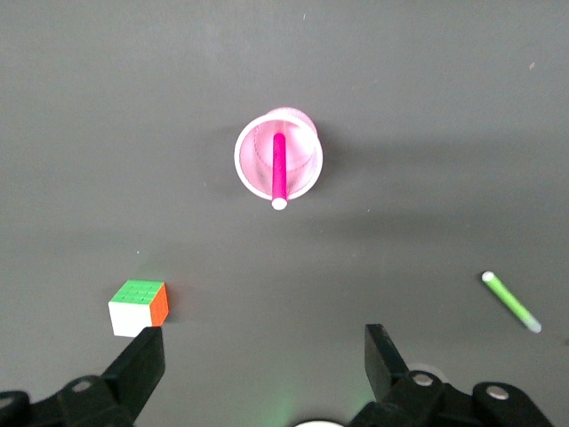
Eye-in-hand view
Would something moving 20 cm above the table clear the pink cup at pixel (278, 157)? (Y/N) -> Y
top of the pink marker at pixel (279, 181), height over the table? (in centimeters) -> roughly 11.6 cm
